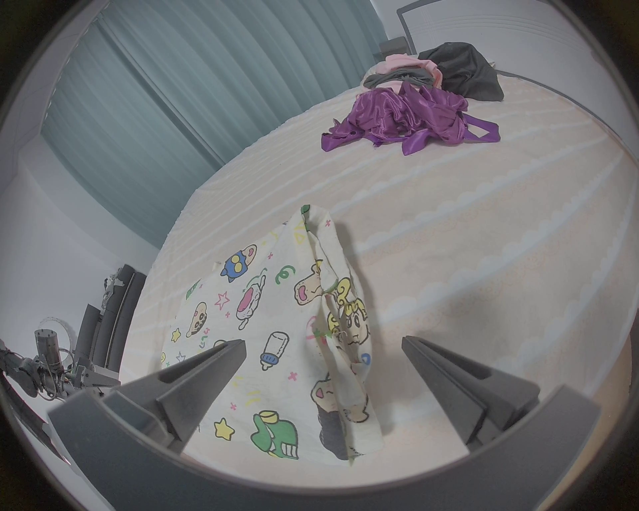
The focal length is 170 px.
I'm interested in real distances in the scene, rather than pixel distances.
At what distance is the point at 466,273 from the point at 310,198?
233mm

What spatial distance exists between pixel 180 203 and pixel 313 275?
2.009 meters

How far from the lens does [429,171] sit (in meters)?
0.188

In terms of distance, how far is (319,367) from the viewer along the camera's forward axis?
109 mm

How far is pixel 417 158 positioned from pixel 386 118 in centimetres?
9.8

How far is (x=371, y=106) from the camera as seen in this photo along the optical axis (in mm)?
254

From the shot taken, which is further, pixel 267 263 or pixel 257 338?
pixel 267 263

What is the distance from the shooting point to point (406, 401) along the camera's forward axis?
90 mm

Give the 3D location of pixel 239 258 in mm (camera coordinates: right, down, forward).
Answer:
(-103, 3, 212)

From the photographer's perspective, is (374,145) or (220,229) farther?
(220,229)

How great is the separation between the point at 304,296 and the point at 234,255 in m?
0.125

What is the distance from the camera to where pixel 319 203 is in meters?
0.254

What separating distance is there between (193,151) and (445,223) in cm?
178.1

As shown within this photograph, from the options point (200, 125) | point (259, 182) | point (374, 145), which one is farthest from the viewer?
point (200, 125)

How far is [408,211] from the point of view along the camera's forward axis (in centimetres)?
17.5

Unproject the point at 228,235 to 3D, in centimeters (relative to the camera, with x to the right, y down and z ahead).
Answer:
(-19.7, -4.6, 35.1)

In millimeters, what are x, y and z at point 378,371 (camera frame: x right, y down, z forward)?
(45, 86, 111)

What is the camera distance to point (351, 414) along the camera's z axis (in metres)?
0.083

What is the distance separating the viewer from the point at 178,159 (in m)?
1.142

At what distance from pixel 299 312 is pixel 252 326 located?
0.052m

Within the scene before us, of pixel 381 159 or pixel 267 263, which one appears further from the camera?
pixel 381 159

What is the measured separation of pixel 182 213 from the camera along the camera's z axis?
0.975 meters

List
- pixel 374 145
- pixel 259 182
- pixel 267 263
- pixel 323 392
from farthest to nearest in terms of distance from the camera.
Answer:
pixel 259 182 → pixel 374 145 → pixel 267 263 → pixel 323 392
